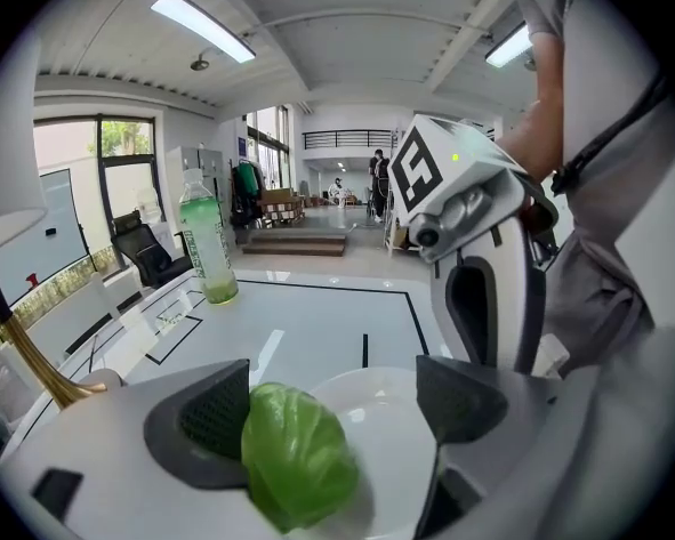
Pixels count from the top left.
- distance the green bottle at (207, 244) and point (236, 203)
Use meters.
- 3.44 metres.
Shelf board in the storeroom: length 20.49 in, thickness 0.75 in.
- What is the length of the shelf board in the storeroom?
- 20.49 in
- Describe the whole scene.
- A gripper is positioned around a leafy green item by a white plate on a table, with a clear and green bottle standing farther back. Someone in grey clothing is close by on the right, next to a device with a black and white marker. Behind them is a large, bright indoor space with windows, an office chair, stacked boxes and a few people in the distance.
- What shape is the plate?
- Round
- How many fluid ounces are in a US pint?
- There are 16 US fluid ounces in a US pint.
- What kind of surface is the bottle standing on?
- It is standing on a white tabletop with black lines on it.
